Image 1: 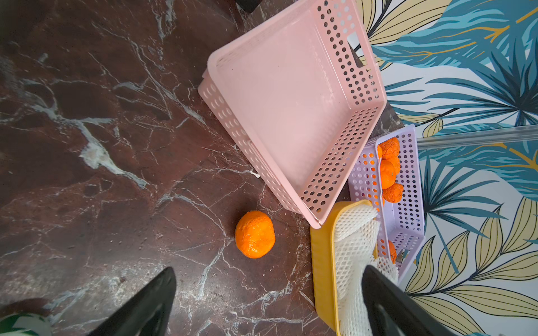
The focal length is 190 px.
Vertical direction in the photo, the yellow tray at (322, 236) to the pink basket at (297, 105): up.
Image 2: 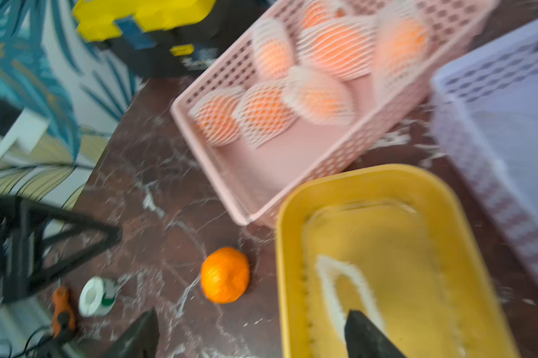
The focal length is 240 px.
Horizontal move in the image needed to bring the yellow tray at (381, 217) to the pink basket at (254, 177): left.
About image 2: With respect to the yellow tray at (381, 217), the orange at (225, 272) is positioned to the left in the frame.
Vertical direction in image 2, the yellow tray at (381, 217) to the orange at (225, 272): down.
